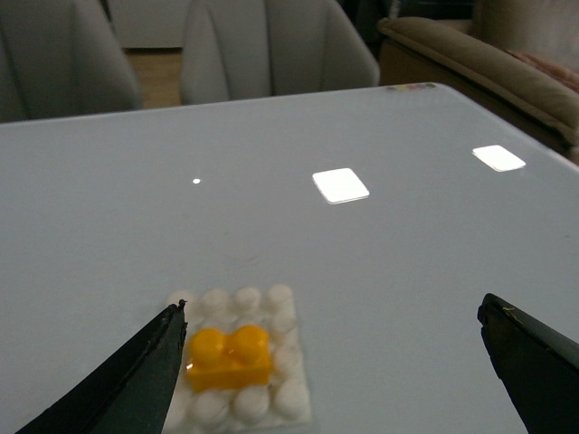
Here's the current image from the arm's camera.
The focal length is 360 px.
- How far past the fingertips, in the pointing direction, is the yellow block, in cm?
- 9.6 cm
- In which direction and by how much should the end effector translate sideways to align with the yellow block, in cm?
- Left by 5.2 cm
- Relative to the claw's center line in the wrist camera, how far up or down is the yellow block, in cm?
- Down by 14.1 cm
